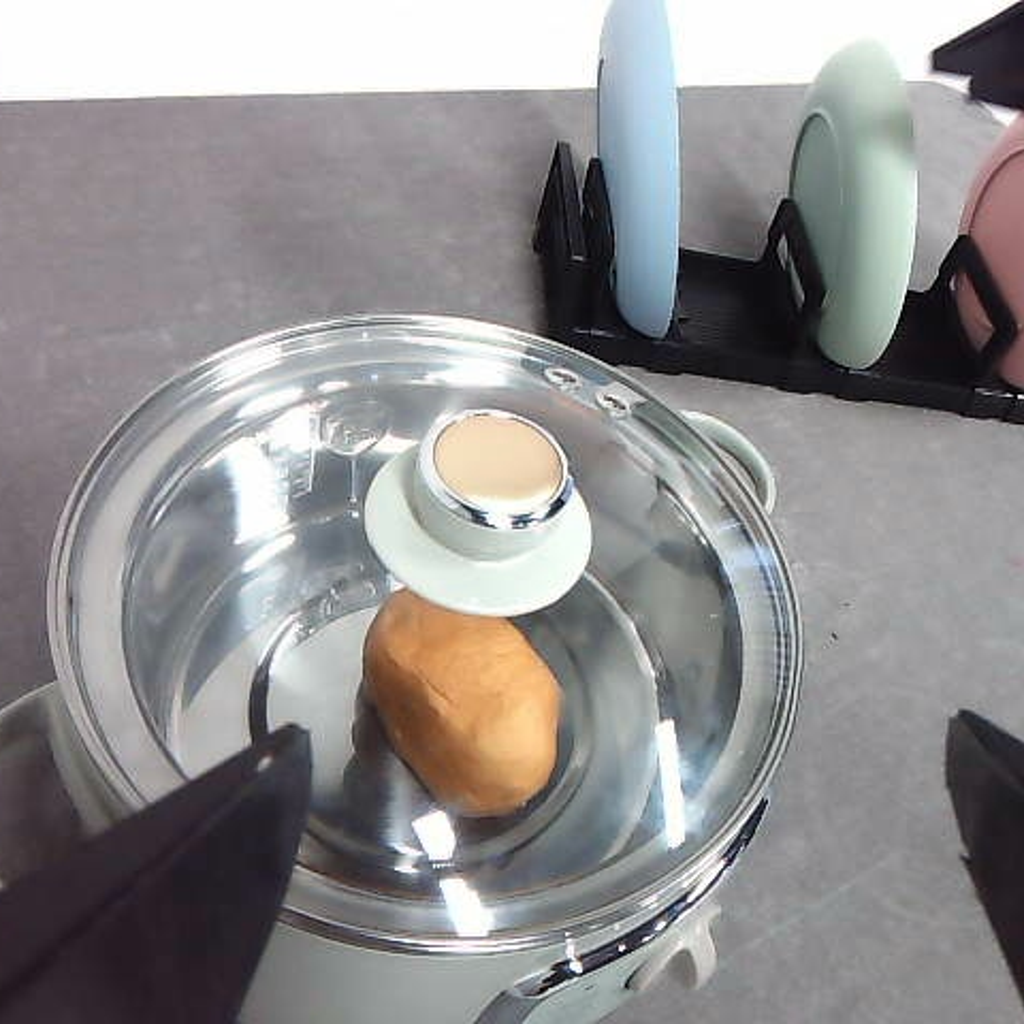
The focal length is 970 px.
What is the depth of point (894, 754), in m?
0.51
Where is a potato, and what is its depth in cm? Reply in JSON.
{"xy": [461, 692], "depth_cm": 34.4}
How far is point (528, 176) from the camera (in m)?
0.75
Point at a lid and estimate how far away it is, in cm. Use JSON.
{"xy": [220, 581], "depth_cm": 37.0}
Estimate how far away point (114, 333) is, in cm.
53.0
